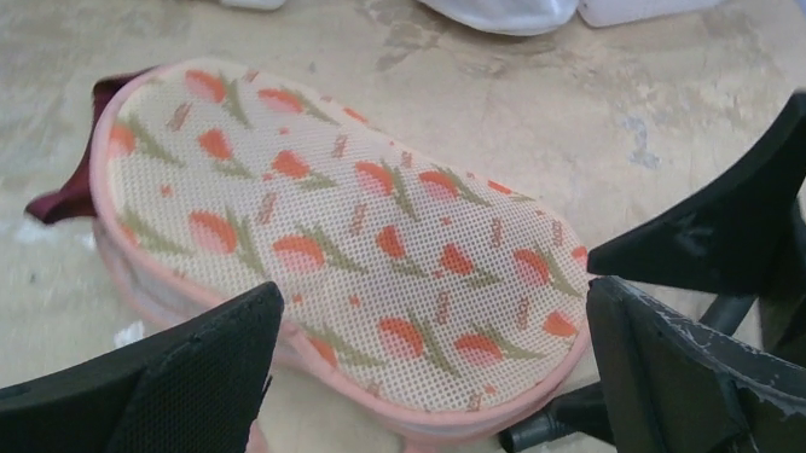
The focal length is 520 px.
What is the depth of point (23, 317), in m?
0.29
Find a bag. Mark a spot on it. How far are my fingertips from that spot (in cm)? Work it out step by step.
Where the fingertips would meet: at (442, 291), depth ~ 14.8 cm
Bag: at (242, 186), depth ~ 29.9 cm
Ahead = object depth - fingertip depth = 29.9 - 14.8 = 15.1 cm
Right of the fingertips ~ -12.4 cm
Down from the fingertips ~ -3.4 cm
Straight-line distance = sqrt(ahead**2 + right**2 + down**2) = sqrt(15.1**2 + (-12.4)**2 + (-3.4)**2) = 19.8 cm
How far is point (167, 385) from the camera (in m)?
0.09
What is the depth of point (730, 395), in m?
0.08
